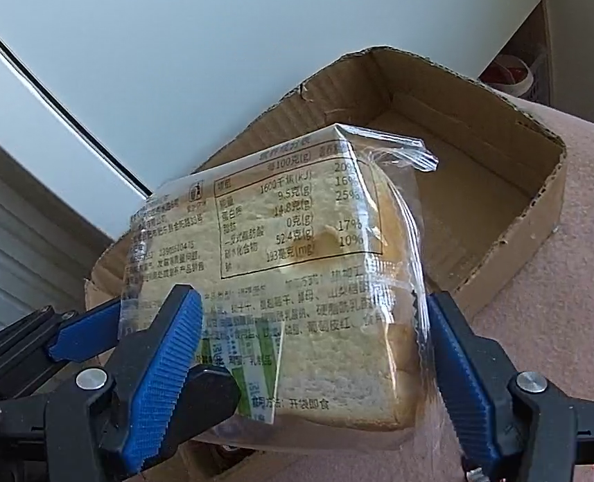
Of the bread pack seen at (296,277) and pixel (572,244), which one is farther from the camera? pixel (572,244)
If I drew a straight line from pixel (572,244) to the bread pack seen at (296,277), how long would it be? Report lengths in inches. Number only. 6.8
How far is pixel (225,476) from me, looking through this camera? Report lengths in inches. Number only. 6.2
